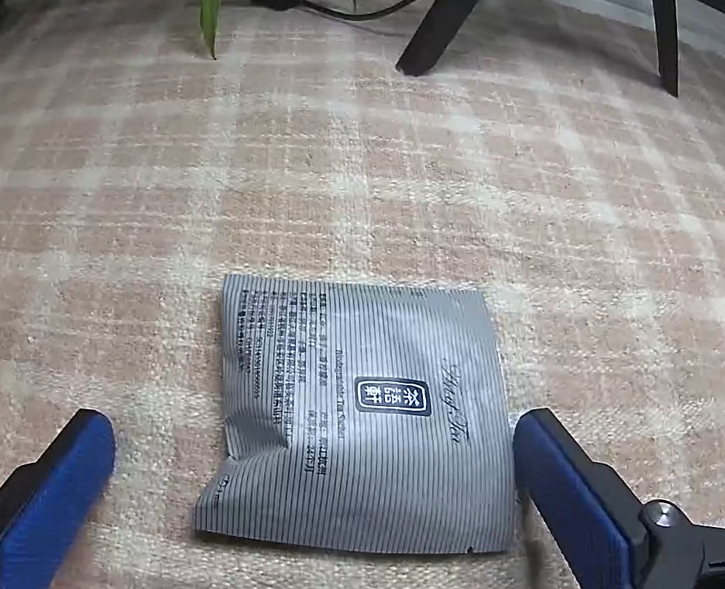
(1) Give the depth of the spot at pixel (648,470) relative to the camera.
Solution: The spot at pixel (648,470) sits about 11.4 cm away.
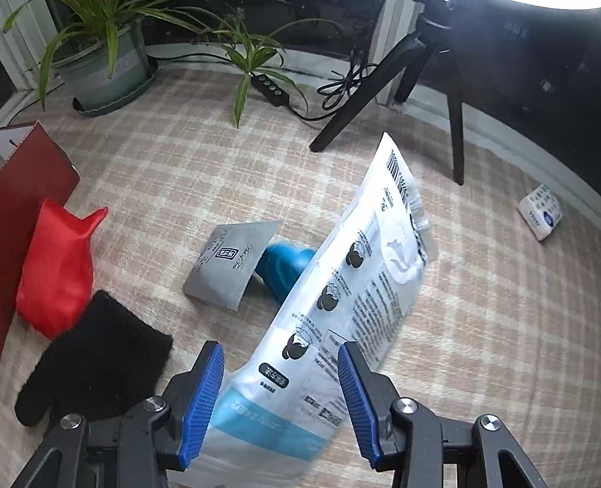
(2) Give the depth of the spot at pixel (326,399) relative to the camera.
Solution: The spot at pixel (326,399) sits about 15.2 cm away.
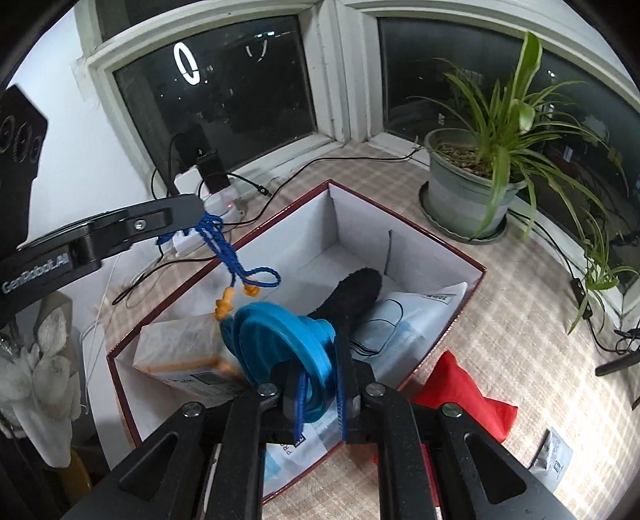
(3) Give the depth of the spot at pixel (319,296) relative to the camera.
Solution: The spot at pixel (319,296) sits about 29.4 cm away.
